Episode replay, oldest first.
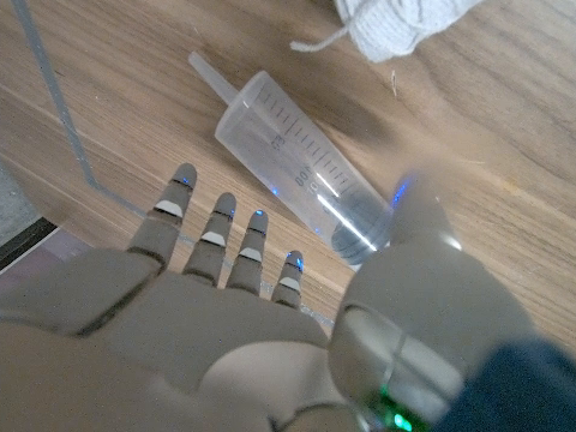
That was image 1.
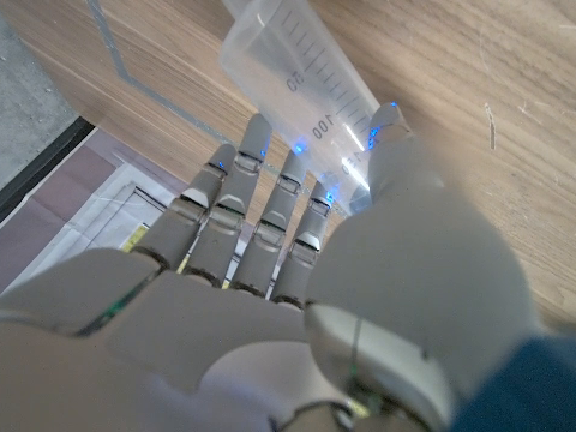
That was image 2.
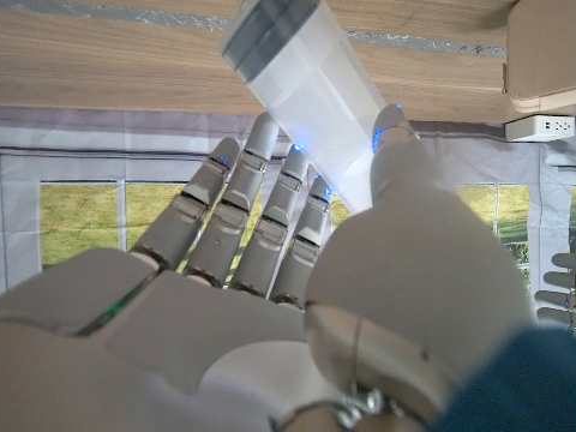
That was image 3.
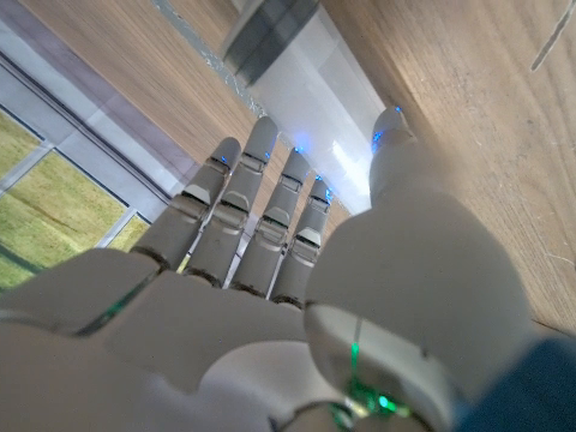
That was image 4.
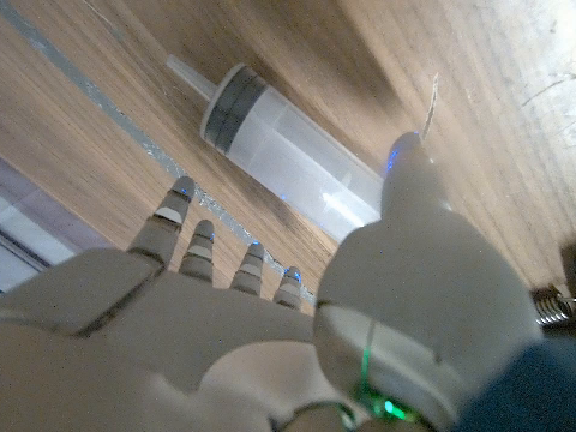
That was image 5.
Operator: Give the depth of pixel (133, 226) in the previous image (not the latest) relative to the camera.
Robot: 16.5 in.
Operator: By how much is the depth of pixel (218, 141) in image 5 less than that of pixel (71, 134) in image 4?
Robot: 9.1 in.
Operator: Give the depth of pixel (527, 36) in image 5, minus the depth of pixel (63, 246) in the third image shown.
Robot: -13.4 in.
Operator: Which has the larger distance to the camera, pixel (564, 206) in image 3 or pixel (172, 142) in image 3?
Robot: Pixel (564, 206) in image 3.
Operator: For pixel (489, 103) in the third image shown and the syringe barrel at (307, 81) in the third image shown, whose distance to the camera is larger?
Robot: Pixel (489, 103) in the third image shown.
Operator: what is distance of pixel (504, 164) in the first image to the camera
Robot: 6.1 in.
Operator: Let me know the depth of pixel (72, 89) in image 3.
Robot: 15.7 in.
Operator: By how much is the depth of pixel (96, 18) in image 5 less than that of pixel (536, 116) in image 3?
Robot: 18.9 in.
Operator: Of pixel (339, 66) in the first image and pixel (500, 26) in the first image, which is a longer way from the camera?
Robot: Pixel (339, 66) in the first image.
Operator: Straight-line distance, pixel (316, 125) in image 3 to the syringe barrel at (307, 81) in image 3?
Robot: 0.7 in.
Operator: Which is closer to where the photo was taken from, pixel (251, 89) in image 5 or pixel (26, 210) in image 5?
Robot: Pixel (251, 89) in image 5.
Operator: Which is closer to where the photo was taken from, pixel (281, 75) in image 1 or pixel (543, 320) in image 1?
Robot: Pixel (281, 75) in image 1.
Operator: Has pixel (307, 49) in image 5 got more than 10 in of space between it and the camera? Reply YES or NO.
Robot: NO.
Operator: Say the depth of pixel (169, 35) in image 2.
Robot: 10.5 in.
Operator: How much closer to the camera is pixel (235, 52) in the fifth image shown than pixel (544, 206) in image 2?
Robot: 1.8 in.
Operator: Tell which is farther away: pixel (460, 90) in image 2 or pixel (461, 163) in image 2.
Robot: Pixel (461, 163) in image 2.
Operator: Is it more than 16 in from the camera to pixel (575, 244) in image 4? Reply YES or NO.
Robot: NO.
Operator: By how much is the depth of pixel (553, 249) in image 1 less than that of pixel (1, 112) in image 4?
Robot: 6.9 in.
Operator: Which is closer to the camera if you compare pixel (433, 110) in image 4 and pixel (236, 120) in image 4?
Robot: Pixel (433, 110) in image 4.
